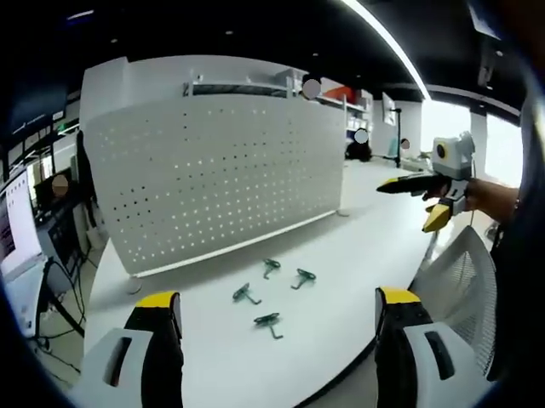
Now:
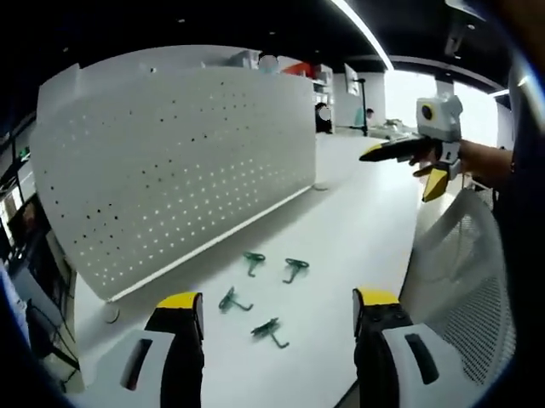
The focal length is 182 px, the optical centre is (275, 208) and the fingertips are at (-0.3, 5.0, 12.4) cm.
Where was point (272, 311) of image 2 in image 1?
[276, 308]
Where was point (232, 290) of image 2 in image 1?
[247, 286]
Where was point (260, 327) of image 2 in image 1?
[261, 318]
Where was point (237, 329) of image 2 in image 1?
[243, 317]
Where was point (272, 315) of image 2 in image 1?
[274, 311]
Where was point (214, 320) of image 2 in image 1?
[225, 307]
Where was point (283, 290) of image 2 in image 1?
[291, 293]
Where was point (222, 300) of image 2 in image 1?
[236, 292]
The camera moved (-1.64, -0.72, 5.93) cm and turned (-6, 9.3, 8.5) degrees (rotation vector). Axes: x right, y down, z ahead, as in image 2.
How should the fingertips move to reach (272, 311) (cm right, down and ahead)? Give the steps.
Same point in image 1: (276, 308)
Lens distortion: large, but it mostly cancels out here
With the camera's turn undone = (276, 308) rotated by (6, -9.3, -8.5) degrees = (260, 286)
Shift in y = 286 - 311 = -25 px
Pixels from centre = 286 - 208 = 78 px
Depth = (focal length * move down - pixels from centre * move ahead) / shift = (182 * (-0.72) - 78 * 5.93) / (-25) = (-131.04 - 462.54) / (-25) = -593.58 / (-25) = 23.7 cm
Right of the camera: about -0.4 cm
Down from the camera: about 15.2 cm
Offset = (right, down, depth) - fingertips = (-0.4, 15.2, 23.7) - (-0.3, 5.0, 12.4) = (-0.1, 10.2, 11.3) cm
Between the fingers? no
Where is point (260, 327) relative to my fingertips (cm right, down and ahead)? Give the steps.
Same point in image 1: (261, 318)
Lens distortion: too large to triangulate
Estimated depth: about 20.2 cm
Right of the camera: about -2.0 cm
Down from the camera: about 15.9 cm
Offset = (right, down, depth) - fingertips = (-2.0, 15.9, 20.2) - (-0.3, 5.0, 12.4) = (-1.7, 10.9, 7.8) cm
Between the fingers? no
